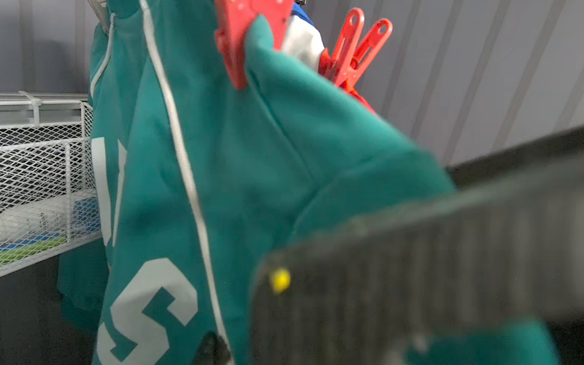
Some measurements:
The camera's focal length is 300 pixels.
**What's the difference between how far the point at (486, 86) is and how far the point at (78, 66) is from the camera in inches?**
6.8 in

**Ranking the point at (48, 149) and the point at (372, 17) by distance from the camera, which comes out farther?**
the point at (372, 17)

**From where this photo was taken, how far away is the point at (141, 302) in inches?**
5.4 in

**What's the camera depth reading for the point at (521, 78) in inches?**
19.1 in

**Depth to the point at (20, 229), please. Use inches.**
9.7 in

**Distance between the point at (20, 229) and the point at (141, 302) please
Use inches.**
8.3 in

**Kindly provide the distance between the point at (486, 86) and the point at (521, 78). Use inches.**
1.5 in

